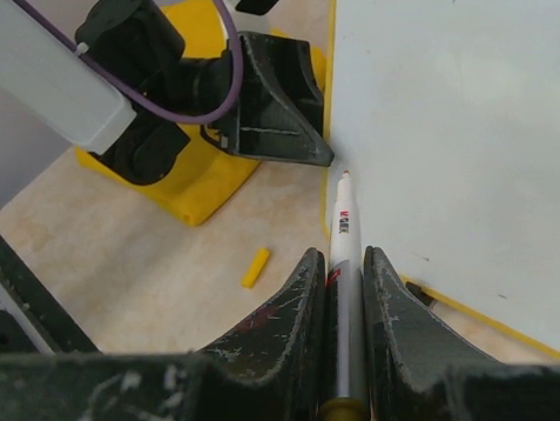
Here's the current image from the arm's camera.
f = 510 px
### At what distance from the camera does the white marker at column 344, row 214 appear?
~6.7 in.

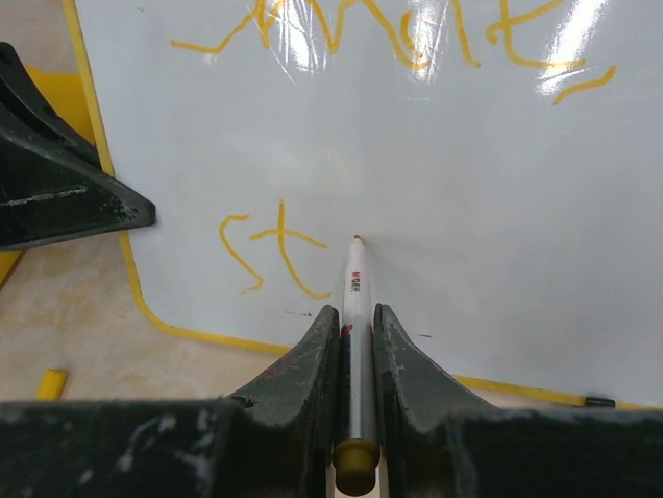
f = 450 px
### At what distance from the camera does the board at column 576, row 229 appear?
~7.1 in.

